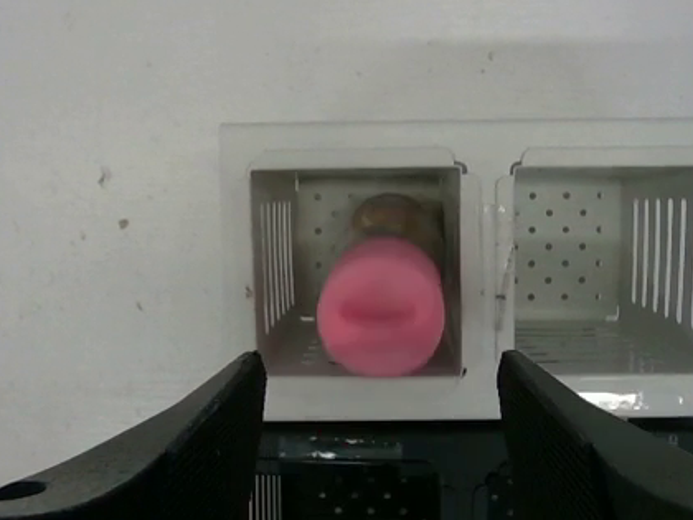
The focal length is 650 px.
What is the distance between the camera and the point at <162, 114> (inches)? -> Estimated at 14.2 in.
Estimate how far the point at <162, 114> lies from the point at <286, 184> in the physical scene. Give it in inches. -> Somewhere around 5.2 in.
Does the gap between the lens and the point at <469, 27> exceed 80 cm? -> no
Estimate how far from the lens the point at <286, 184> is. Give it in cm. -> Around 26.3 cm.
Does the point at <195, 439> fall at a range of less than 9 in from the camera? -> yes
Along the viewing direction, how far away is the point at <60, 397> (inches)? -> I'd say 14.9 in.
